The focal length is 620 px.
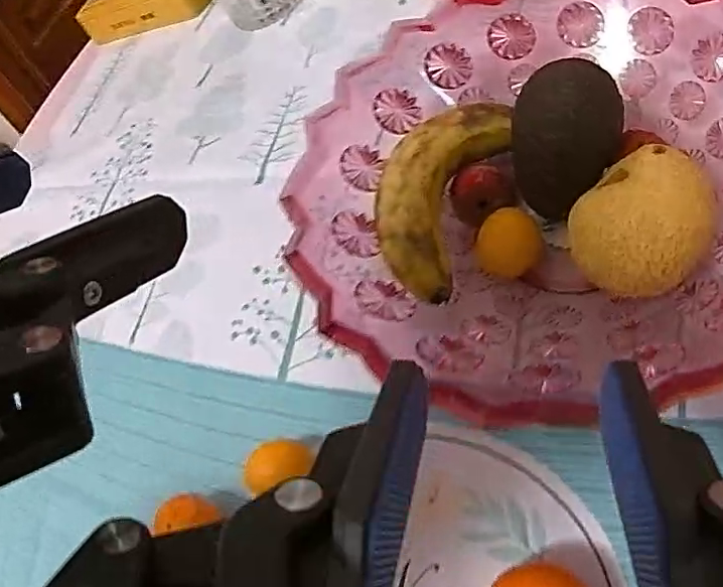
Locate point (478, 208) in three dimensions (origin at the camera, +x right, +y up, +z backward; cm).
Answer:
(6.0, 4.4, -31.2)

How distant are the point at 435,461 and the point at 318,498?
0.21 metres

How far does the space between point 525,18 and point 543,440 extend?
0.807 feet

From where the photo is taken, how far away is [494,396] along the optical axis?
0.722ft

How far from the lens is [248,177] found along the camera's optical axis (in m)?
0.43

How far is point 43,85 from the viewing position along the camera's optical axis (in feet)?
4.21

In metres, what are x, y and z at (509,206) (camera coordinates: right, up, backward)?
(0.076, 0.045, -0.309)

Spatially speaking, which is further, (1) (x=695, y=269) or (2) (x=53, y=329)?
(1) (x=695, y=269)

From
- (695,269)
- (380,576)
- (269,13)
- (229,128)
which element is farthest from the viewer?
(269,13)

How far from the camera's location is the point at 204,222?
0.43 meters

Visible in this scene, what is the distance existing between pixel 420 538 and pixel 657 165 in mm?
201

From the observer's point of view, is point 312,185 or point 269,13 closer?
point 312,185

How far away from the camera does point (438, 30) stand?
344 mm

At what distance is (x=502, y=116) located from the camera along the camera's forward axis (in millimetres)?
321

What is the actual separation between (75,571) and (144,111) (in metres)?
0.53

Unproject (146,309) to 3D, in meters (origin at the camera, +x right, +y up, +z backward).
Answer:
(-0.150, -0.014, -0.410)

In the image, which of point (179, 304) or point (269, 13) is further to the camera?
point (269, 13)

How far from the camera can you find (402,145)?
309mm

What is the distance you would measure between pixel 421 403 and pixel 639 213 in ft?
0.53

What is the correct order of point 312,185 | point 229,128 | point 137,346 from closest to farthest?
1. point 312,185
2. point 137,346
3. point 229,128

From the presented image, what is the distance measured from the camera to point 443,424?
29.3 centimetres

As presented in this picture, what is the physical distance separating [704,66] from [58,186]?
0.55 metres

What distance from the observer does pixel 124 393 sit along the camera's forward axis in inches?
15.13
